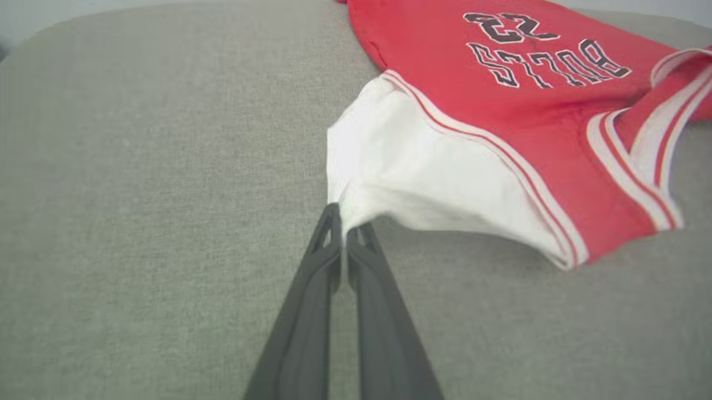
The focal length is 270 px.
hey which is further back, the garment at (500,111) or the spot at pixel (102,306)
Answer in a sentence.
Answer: The more distant is the garment at (500,111).
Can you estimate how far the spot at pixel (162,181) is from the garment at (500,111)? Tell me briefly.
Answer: About 24.2 cm, straight-line.
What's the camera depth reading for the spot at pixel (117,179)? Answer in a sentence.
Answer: I'd say 16.9 cm.
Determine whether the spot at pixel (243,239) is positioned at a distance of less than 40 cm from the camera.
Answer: yes
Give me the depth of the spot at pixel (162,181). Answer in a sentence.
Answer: That's 16.9 cm.
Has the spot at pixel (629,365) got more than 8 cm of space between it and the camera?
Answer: yes
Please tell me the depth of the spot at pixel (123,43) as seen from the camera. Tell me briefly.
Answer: Around 25.9 cm.
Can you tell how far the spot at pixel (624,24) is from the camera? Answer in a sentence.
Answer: The camera is 34.3 cm from the spot at pixel (624,24).
